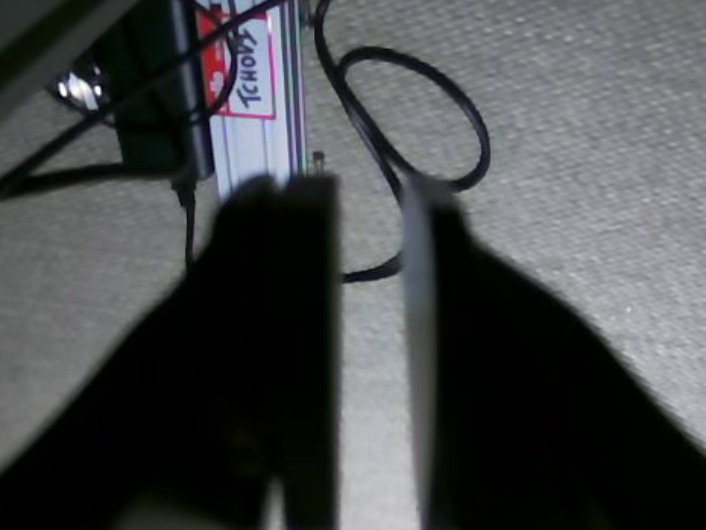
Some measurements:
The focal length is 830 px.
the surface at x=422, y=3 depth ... 694 mm
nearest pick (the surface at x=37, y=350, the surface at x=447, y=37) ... the surface at x=447, y=37
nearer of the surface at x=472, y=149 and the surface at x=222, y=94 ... the surface at x=222, y=94
